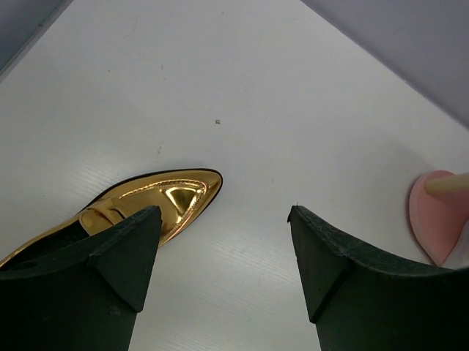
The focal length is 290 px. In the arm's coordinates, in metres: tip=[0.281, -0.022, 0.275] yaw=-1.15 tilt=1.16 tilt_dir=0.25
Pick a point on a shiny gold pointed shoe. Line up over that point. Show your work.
Shiny gold pointed shoe: pixel (183, 193)
Going straight down, the gripper lands at: (168, 232)
Error right in the image ≈ 0.016 m
Error up in the image ≈ 0.050 m
Image right, in the arm's axes = (cos(yaw), sin(yaw)) = (cos(-1.15), sin(-1.15)) = (0.408, -0.913)
Image up, in the arm's axes = (-sin(yaw), cos(yaw)) = (0.913, 0.408)
Move = error right × image right + error up × image up = 0.016 × (0.408, -0.913) + 0.050 × (0.913, 0.408) = (0.052, 0.006) m
Goal = tip + move = (0.281, -0.022) + (0.052, 0.006) = (0.333, -0.016) m
Distance to move = √(0.052² + 0.006²) = 0.052 m
Lined up already (within 0.02 m)? 0.052 ≥ 0.02, so no
